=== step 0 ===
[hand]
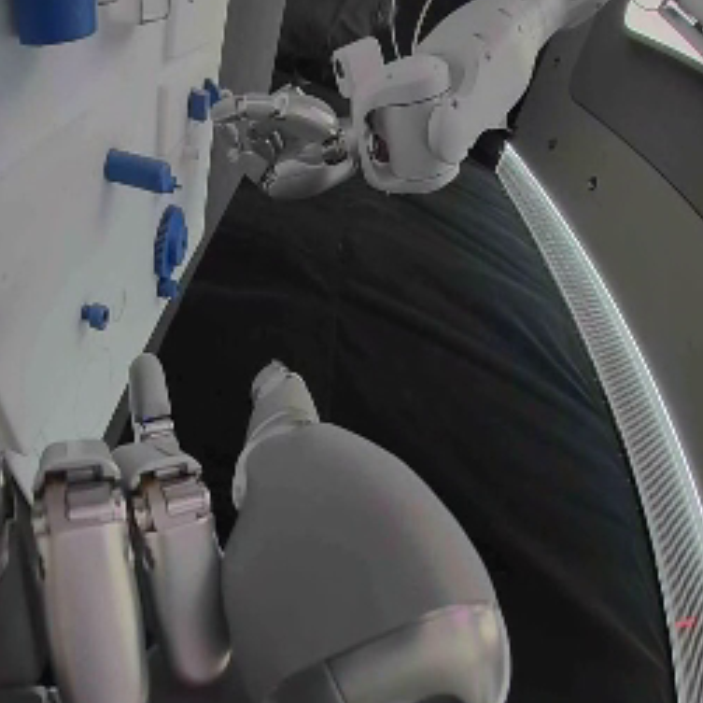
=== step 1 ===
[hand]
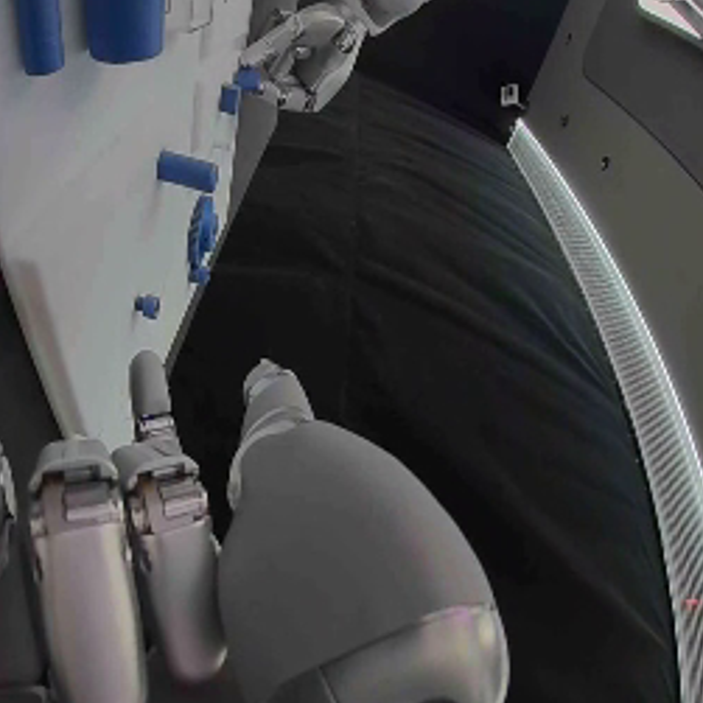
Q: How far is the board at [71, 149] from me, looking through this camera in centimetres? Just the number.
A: 12.1
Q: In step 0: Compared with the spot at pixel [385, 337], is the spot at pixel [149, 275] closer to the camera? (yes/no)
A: yes
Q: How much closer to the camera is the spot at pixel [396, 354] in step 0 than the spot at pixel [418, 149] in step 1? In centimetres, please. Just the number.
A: 92.6
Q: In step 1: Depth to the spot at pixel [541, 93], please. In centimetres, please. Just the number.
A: 279.3
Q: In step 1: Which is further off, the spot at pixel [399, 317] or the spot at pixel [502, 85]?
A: spot at pixel [502, 85]
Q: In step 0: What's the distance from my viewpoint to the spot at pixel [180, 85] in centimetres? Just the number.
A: 27.2
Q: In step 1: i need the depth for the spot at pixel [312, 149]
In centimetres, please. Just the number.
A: 169.9
